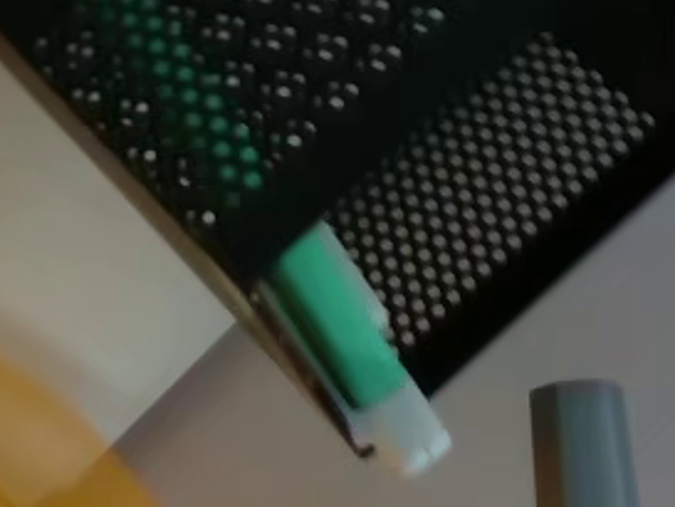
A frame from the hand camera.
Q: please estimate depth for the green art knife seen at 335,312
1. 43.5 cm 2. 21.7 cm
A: 2.
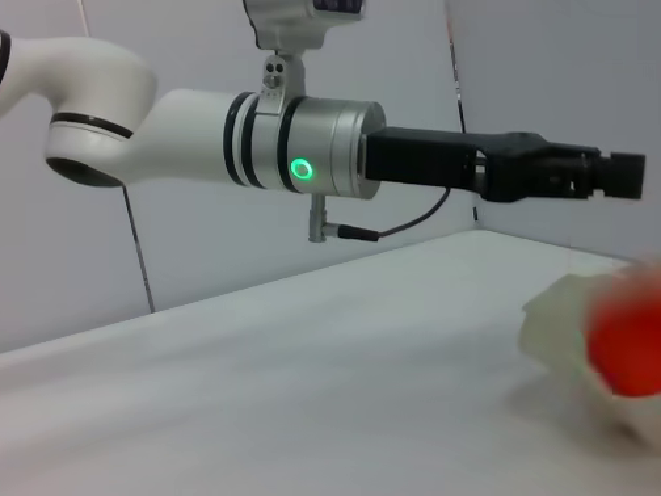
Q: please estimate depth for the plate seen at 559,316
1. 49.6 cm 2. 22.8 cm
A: 1.
